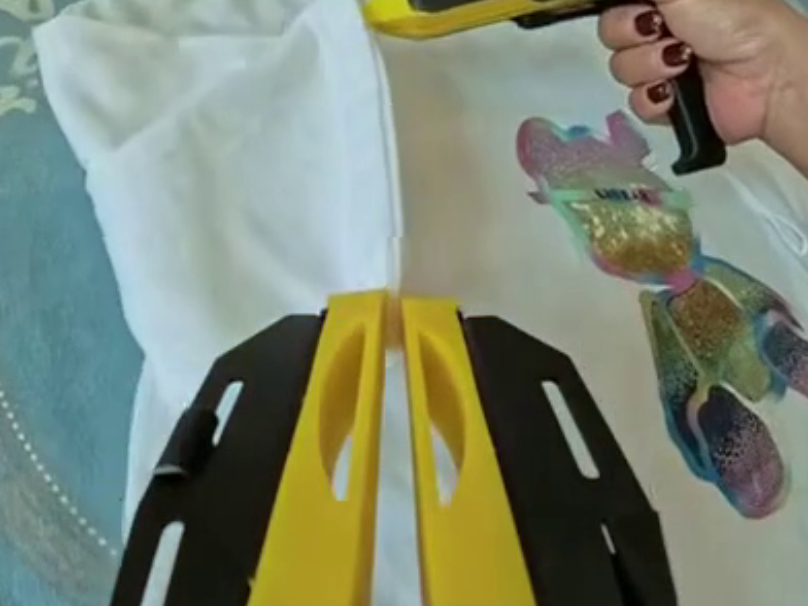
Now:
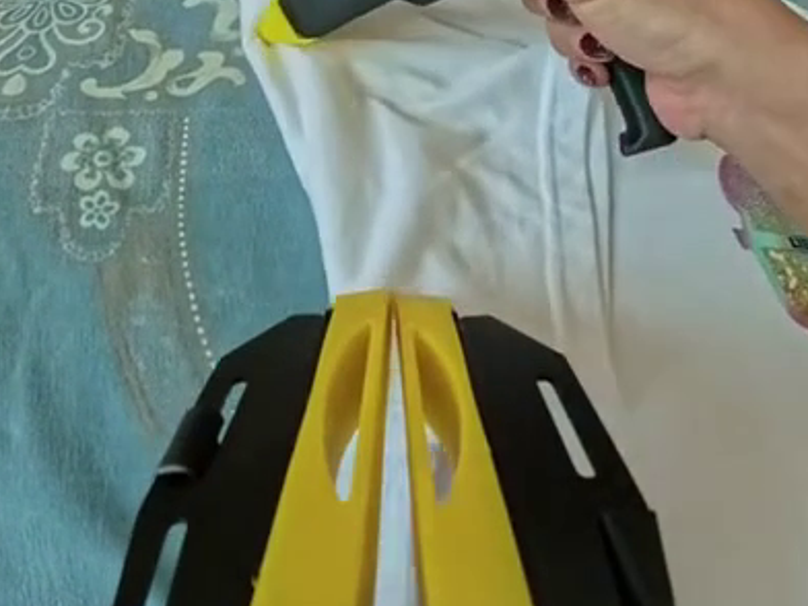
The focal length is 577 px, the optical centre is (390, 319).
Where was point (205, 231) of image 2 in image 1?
out of view
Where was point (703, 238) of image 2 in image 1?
[488, 199]
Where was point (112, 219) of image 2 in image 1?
out of view
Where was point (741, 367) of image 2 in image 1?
[533, 317]
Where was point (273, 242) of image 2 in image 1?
[47, 245]
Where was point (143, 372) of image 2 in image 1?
out of view
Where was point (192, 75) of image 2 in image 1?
out of view
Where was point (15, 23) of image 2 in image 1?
out of view
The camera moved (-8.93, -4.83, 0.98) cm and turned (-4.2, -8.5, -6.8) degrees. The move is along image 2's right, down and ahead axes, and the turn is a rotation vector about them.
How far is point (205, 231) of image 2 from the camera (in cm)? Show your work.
Same point in image 1: out of view, so can't triangulate
Depth by eye: about 33.8 cm
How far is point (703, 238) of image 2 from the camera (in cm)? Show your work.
Same point in image 1: (488, 199)
Lens distortion: too large to triangulate
Depth by eye: about 40.5 cm
